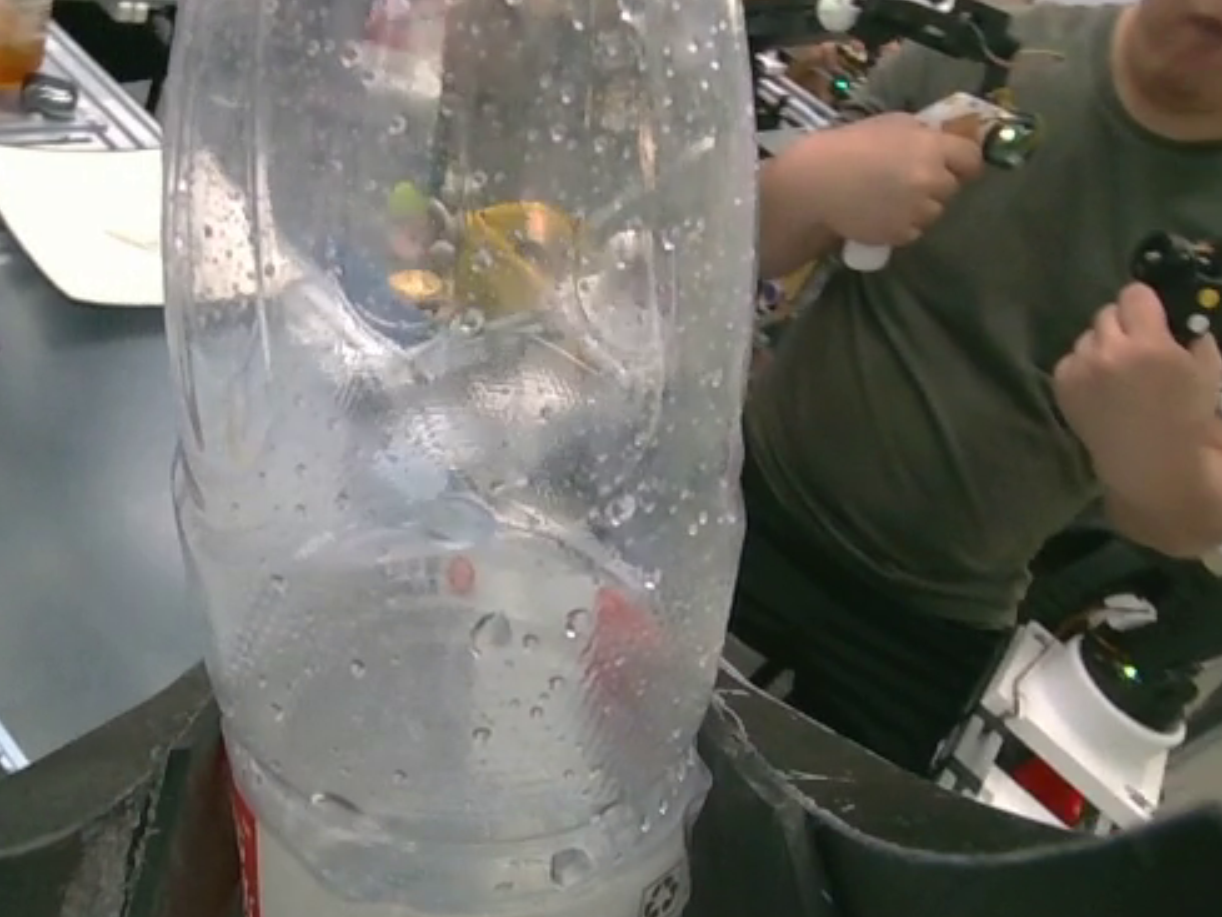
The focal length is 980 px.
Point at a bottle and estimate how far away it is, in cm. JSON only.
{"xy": [461, 258], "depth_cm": 7.4}
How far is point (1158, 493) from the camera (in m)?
0.603
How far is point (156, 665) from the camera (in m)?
0.567
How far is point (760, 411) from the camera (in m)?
0.983
